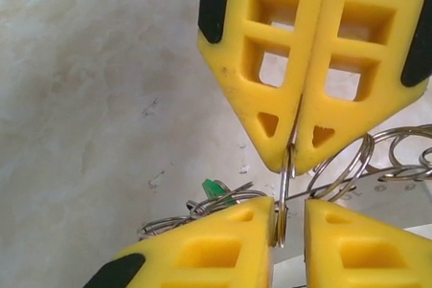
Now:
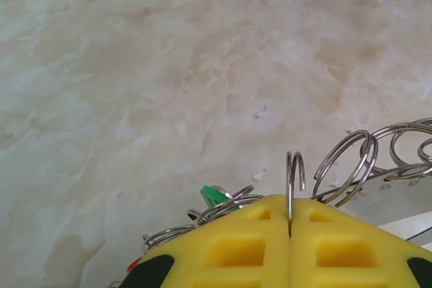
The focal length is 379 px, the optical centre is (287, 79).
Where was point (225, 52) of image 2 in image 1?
[98, 49]
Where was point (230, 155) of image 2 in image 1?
[118, 165]
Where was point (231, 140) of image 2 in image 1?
[118, 147]
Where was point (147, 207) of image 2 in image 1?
[18, 251]
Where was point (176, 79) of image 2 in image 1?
[40, 91]
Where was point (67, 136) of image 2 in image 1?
out of view
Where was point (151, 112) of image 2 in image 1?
[11, 135]
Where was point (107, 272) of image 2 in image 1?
out of view
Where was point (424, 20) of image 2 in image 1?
out of view
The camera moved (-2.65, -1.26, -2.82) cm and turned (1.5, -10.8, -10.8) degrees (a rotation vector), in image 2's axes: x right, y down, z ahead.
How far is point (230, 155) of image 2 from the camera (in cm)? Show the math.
In image 1: (118, 165)
Lens distortion: small
Corrected for the turn = (118, 165) rotated by (-1.5, 10.8, 10.8) degrees = (184, 145)
Shift in x = 184 - 230 = -46 px
Pixels from centre = 184 - 287 = -103 px
Depth = (focal length * move right - pixels from centre * move ahead) / shift = (379 * (-2.65) - (-103) * (-2.82)) / (-46) = (-1004.35 - 290.46) / (-46) = -1294.81 / (-46) = 28.1 cm
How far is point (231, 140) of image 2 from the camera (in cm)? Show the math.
In image 1: (118, 147)
Lens distortion: small
Corrected for the turn = (118, 147) rotated by (-1.5, 10.8, 10.8) degrees = (187, 128)
Shift in x = 187 - 231 = -44 px
Pixels from centre = 187 - 287 = -100 px
Depth = (focal length * move right - pixels from centre * move ahead) / shift = (379 * (-2.65) - (-100) * (-2.82)) / (-44) = (-1004.35 - 282) / (-44) = -1286.35 / (-44) = 29.2 cm
